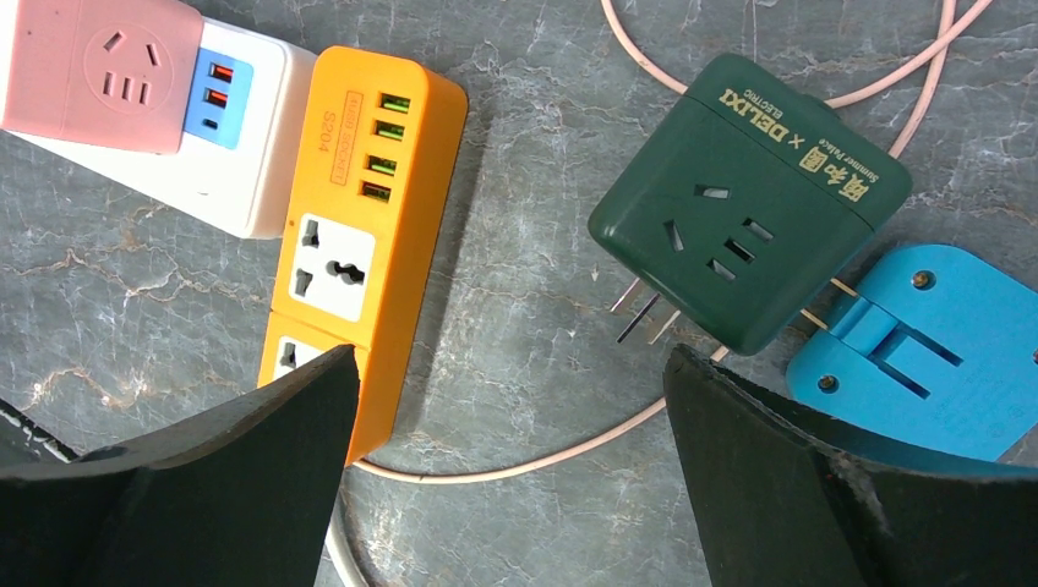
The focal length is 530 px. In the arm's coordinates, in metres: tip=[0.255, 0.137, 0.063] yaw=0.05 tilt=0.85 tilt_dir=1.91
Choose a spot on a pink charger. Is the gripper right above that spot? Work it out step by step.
Pink charger: at (98, 55)
Where the gripper would land: (559, 327)
Offset right in the image ≈ -0.143 m
Offset up in the image ≈ 0.096 m
Image right, in the arm's axes = (cos(yaw), sin(yaw)) = (cos(0.05), sin(0.05)) = (0.999, 0.050)
Image up, in the arm's axes = (-sin(yaw), cos(yaw)) = (-0.050, 0.999)
Move = offset right × image right + offset up × image up = -0.143 × (0.999, 0.050) + 0.096 × (-0.050, 0.999) = (-0.148, 0.089) m
Target = tip + move = (0.255, 0.137) + (-0.148, 0.089) = (0.107, 0.226) m
Distance to move = √((-0.148)² + 0.089²) = 0.173 m
Lined up (within 0.02 m)? 0.173 ≥ 0.02, so no
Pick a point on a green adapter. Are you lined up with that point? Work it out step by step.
Green adapter: at (754, 192)
Where the gripper would land: (559, 327)
Offset right in the image ≈ 0.061 m
Offset up in the image ≈ 0.043 m
Image right, in the arm's axes = (cos(yaw), sin(yaw)) = (cos(0.05), sin(0.05)) = (0.999, 0.050)
Image up, in the arm's axes = (-sin(yaw), cos(yaw)) = (-0.050, 0.999)
Move = offset right × image right + offset up × image up = 0.061 × (0.999, 0.050) + 0.043 × (-0.050, 0.999) = (0.059, 0.046) m
Target = tip + move = (0.255, 0.137) + (0.059, 0.046) = (0.314, 0.183) m
Distance to move = √(0.059² + 0.046²) = 0.075 m
Lined up (within 0.02 m)? 0.075 ≥ 0.02, so no
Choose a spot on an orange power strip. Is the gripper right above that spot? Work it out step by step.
Orange power strip: at (387, 110)
Where the gripper would land: (559, 327)
Offset right in the image ≈ -0.054 m
Offset up in the image ≈ 0.079 m
Image right, in the arm's axes = (cos(yaw), sin(yaw)) = (cos(0.05), sin(0.05)) = (0.999, 0.050)
Image up, in the arm's axes = (-sin(yaw), cos(yaw)) = (-0.050, 0.999)
Move = offset right × image right + offset up × image up = -0.054 × (0.999, 0.050) + 0.079 × (-0.050, 0.999) = (-0.058, 0.076) m
Target = tip + move = (0.255, 0.137) + (-0.058, 0.076) = (0.197, 0.213) m
Distance to move = √((-0.058)² + 0.076²) = 0.096 m
Lined up (within 0.02 m)? 0.096 ≥ 0.02, so no
